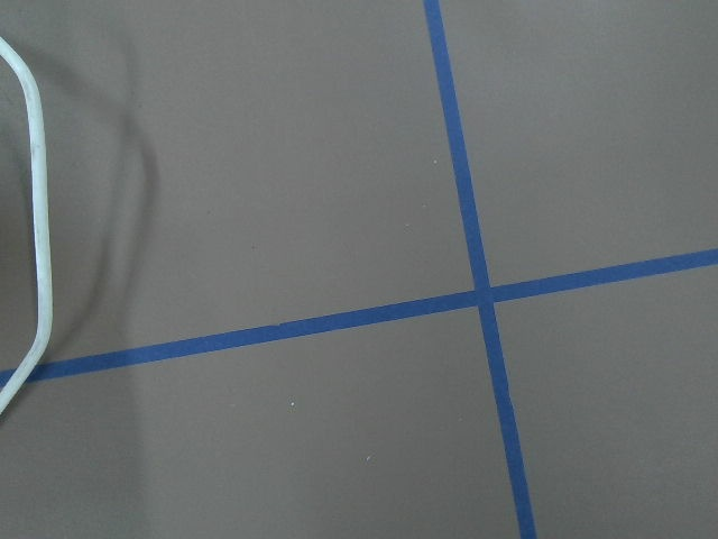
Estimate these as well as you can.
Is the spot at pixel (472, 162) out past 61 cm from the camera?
no
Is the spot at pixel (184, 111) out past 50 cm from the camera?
no
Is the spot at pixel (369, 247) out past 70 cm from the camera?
no
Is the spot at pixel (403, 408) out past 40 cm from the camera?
no
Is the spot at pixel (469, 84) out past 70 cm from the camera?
no
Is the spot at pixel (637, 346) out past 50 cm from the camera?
no
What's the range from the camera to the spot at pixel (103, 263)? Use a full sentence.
The range from the camera to the spot at pixel (103, 263) is 32.8 cm.
